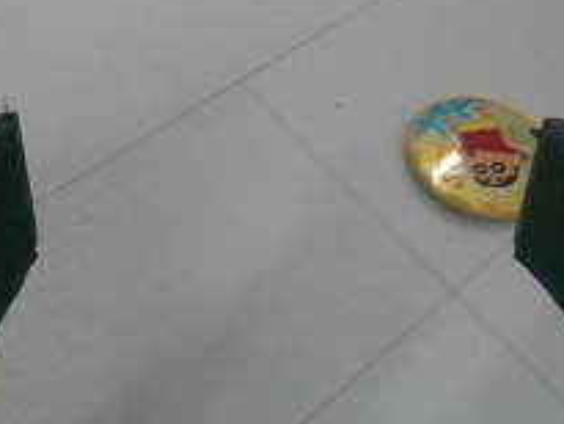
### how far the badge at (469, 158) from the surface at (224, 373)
~3.7 inches

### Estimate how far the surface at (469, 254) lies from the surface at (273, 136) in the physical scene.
~2.6 inches

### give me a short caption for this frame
Cartoon badge beside a dark gripper finger

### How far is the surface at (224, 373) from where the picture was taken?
~5.8 inches

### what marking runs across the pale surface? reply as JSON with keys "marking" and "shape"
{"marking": "thin dark lines", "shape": "straight, crossing like tile seams"}

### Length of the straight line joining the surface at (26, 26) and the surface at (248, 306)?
~5.0 inches

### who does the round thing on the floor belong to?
The photo doesn't show anything that says who owns it.

